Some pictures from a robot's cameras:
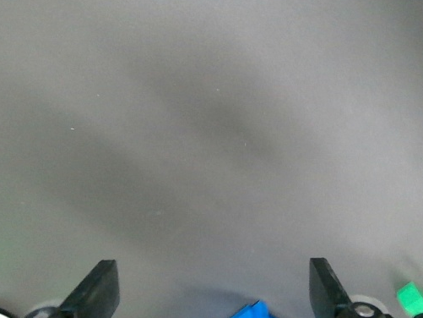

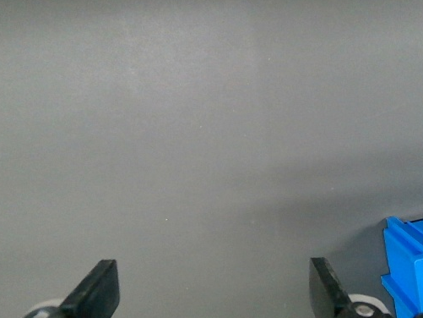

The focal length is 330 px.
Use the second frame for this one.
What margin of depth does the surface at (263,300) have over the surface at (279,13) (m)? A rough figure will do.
Approx. 0.10 m.
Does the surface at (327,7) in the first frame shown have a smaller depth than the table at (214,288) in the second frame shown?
Yep.
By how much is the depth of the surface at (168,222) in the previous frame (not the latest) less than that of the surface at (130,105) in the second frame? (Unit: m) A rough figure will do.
0.10 m.
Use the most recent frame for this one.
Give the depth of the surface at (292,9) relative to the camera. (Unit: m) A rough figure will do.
Approx. 0.53 m.
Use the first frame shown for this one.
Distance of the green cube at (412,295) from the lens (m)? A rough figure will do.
Approx. 0.53 m.
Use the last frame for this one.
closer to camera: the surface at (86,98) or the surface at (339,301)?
The surface at (339,301).
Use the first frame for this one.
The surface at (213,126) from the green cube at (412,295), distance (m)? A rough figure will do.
Approx. 0.45 m.
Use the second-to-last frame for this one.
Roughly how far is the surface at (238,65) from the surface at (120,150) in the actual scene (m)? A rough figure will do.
Approx. 0.18 m.
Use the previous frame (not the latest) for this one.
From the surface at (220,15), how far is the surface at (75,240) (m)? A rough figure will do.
Approx. 0.38 m.
